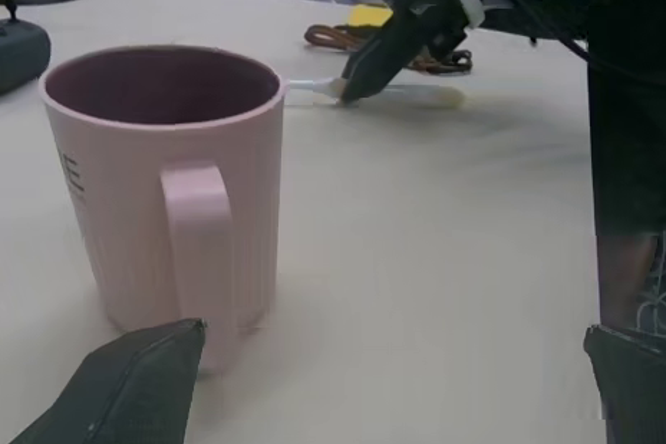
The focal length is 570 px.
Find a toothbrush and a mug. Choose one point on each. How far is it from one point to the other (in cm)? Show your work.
Toothbrush: at (421, 95), depth ≈ 44.7 cm
Mug: at (168, 131), depth ≈ 15.5 cm
Offset in the image plane ≈ 15.7 cm
Depth offset = 44.7 - 15.5 = 29.2 cm
Total distance = √(offset in the image plane² + depth offset²) = √(15.7² + 29.2²) = 33.2 cm
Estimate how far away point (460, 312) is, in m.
0.254
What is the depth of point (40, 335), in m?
0.215
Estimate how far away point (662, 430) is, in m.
0.077
